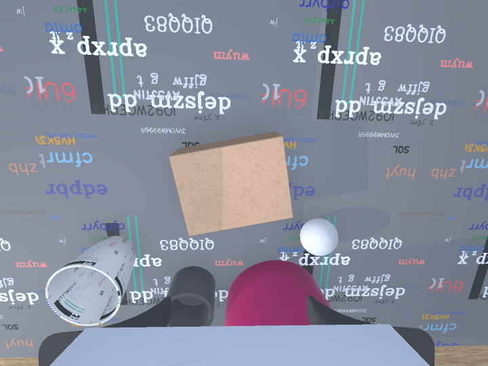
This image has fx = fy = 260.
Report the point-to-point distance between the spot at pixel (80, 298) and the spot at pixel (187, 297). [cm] 12
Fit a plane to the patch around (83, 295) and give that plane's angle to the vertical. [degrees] 8
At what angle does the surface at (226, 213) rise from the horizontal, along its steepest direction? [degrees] 0
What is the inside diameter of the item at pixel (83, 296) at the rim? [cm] 6
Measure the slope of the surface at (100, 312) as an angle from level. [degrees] 83
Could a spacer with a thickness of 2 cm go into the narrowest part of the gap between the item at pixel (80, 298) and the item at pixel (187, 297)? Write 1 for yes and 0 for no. 1
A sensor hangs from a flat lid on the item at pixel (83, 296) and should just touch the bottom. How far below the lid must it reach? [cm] 8
